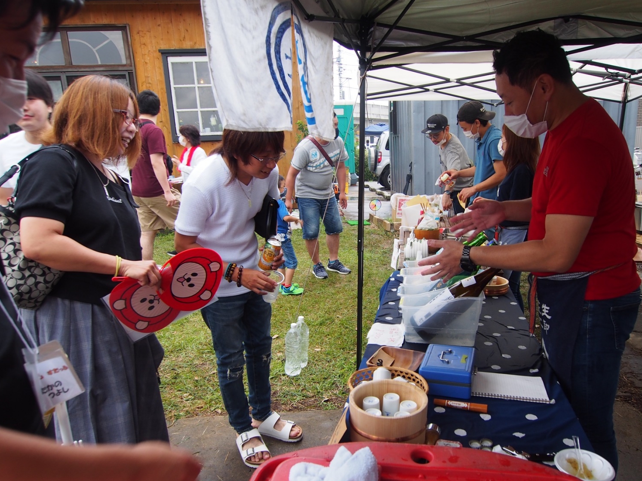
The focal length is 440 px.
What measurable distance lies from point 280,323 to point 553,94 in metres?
3.50

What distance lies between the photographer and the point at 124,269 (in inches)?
68.2

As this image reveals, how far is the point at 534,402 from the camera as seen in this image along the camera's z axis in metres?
1.51

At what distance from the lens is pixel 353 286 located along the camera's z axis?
18.7 feet

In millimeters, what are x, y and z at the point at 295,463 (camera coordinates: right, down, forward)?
(-56, 493, 957)

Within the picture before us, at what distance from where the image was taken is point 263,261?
7.63ft

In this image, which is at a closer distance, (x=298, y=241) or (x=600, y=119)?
(x=600, y=119)

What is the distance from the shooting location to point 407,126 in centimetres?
1177

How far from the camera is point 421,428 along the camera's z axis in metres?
1.21

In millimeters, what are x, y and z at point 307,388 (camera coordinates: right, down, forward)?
(-102, 1178, 3456)

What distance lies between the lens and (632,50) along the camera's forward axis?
4346 mm

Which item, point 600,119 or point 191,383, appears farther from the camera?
point 191,383

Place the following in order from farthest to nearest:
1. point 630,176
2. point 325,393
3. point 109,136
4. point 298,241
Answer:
1. point 298,241
2. point 325,393
3. point 109,136
4. point 630,176

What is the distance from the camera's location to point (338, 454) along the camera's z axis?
91 centimetres

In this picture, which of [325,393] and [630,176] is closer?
[630,176]

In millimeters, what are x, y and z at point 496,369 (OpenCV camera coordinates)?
(751, 555, 1794)

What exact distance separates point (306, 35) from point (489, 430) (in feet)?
5.73

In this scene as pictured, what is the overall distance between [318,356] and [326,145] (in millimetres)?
2822

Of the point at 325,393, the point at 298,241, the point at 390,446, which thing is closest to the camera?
the point at 390,446

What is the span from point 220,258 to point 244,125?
0.69 meters

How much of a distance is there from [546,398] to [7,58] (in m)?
1.74

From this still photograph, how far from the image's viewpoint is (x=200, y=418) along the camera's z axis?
3.18 metres

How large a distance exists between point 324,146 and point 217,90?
168 inches
